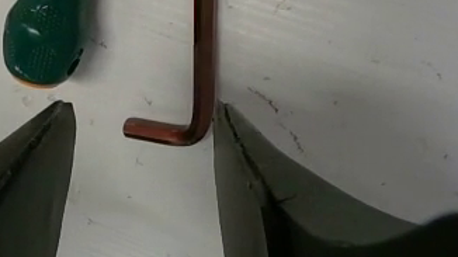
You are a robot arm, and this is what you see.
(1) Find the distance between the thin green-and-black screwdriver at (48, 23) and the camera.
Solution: Its depth is about 21.7 cm.
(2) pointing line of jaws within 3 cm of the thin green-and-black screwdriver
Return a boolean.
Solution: false
